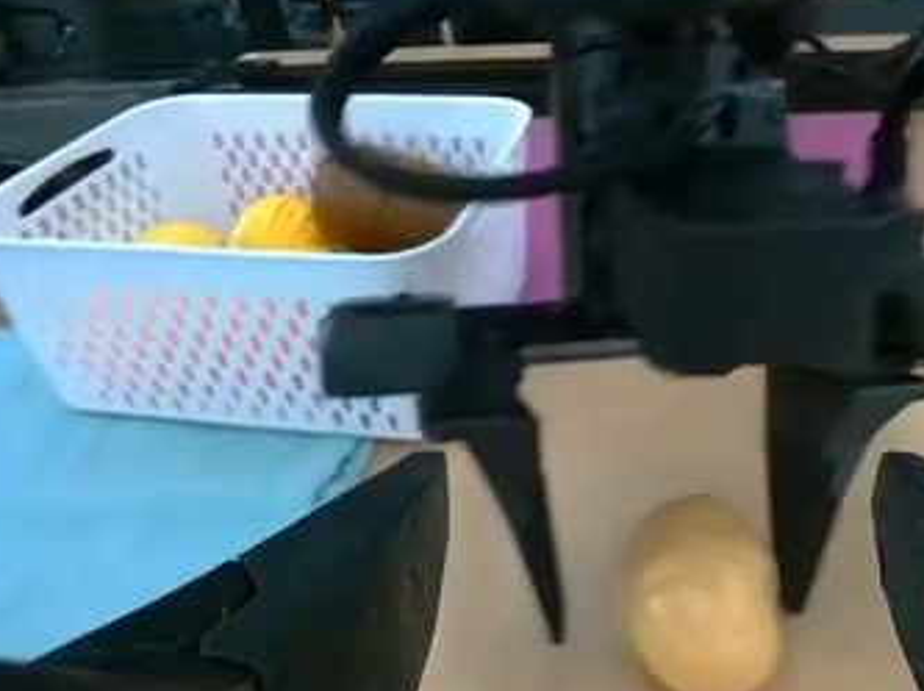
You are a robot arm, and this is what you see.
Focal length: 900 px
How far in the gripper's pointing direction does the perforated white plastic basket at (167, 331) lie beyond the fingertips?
~20.1 cm
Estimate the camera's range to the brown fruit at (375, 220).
~37.8 cm
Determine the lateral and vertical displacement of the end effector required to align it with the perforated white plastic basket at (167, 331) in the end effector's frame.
15.8 cm to the left, then 5.0 cm down
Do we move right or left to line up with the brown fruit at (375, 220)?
Left
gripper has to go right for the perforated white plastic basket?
No
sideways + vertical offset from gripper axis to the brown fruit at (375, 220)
9.9 cm to the left, then 2.7 cm down
